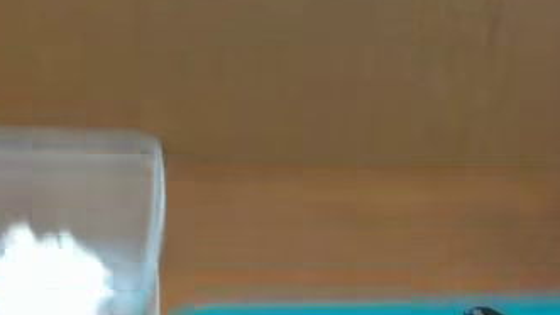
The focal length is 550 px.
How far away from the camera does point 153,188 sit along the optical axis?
423 mm

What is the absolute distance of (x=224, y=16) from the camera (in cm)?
58.2

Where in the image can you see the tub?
[144,219]

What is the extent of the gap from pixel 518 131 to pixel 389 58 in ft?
0.617

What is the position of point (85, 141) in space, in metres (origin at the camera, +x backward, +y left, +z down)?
(-0.613, 0.226, -0.018)

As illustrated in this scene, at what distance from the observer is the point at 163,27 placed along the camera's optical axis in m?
0.576

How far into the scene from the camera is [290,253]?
51.3 centimetres

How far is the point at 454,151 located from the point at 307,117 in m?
0.186

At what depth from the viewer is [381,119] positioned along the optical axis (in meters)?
0.661

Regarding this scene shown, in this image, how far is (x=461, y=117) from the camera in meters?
0.676

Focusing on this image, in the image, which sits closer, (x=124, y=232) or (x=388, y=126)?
(x=124, y=232)

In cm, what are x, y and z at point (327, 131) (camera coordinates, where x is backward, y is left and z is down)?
(-65.6, -5.3, -3.1)

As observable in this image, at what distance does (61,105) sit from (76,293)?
291 millimetres

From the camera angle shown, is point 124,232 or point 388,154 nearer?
point 124,232

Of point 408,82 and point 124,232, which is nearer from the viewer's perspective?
point 124,232

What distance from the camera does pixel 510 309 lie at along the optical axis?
47.3cm

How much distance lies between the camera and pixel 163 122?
620 mm

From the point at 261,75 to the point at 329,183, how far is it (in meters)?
0.149
